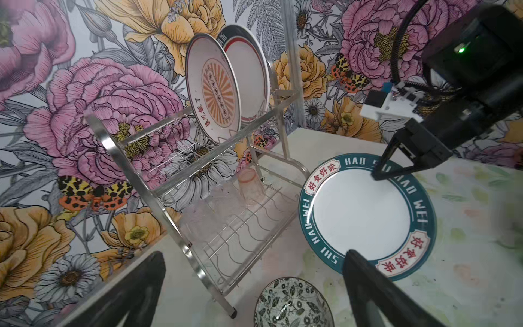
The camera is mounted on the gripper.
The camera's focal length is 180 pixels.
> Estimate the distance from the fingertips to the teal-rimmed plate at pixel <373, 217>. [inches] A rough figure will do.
12
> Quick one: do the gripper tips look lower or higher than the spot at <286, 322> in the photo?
higher
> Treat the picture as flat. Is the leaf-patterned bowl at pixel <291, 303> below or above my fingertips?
below
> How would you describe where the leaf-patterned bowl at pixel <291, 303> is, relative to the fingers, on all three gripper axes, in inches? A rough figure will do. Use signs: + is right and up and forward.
3, -11, 5
